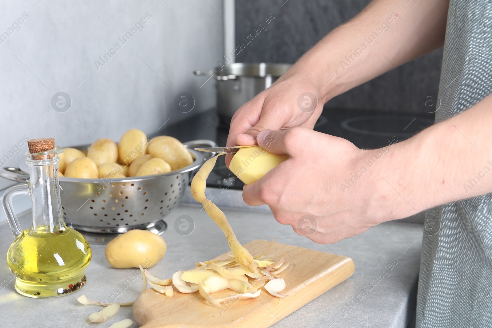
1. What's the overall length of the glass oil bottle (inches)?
roughly 6.8 inches
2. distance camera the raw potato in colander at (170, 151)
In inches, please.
roughly 37.6 inches
